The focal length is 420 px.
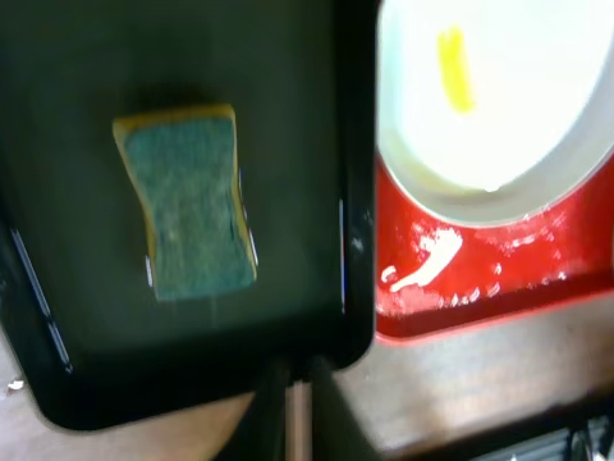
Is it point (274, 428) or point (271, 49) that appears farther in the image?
point (271, 49)

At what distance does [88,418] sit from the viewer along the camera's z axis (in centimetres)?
23.2

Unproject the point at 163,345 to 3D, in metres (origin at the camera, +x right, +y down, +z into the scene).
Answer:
(-0.090, 0.072, 0.258)

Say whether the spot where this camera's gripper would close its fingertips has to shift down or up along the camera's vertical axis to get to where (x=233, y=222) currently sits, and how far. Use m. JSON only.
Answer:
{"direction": "up", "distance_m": 0.038}

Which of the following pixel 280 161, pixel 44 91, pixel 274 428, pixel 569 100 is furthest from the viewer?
pixel 569 100

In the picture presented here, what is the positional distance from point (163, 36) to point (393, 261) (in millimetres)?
190

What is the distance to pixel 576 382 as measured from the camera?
1.316 ft

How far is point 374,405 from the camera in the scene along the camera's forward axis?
0.337 metres

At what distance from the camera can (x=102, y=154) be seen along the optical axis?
205 millimetres

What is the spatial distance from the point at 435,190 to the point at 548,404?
283 mm

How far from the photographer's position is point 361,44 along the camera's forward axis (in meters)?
0.200

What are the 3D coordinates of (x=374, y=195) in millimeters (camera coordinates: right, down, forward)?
(35, -18, 219)

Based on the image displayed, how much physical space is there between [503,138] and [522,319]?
0.162 metres

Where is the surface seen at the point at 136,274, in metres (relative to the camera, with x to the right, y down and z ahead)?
(-0.097, 0.025, 0.235)

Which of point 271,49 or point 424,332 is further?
point 424,332

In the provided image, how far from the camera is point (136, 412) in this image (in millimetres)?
234

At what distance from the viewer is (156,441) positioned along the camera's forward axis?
291 mm

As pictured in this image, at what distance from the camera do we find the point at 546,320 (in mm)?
352

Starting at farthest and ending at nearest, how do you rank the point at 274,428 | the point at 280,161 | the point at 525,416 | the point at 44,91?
the point at 525,416 > the point at 280,161 > the point at 44,91 > the point at 274,428

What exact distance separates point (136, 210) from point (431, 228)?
0.184m

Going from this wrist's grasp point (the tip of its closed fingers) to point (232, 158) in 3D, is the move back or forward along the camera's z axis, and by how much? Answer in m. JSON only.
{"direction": "forward", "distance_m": 0.106}

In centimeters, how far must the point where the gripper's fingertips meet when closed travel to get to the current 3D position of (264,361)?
17.8

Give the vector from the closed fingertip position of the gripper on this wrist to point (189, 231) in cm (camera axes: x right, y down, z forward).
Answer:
(-5.7, -3.4, 11.3)

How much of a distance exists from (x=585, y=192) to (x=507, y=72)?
121mm

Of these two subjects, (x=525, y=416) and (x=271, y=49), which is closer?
(x=271, y=49)

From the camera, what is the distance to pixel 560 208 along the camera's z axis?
303 millimetres

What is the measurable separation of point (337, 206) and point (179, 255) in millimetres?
96
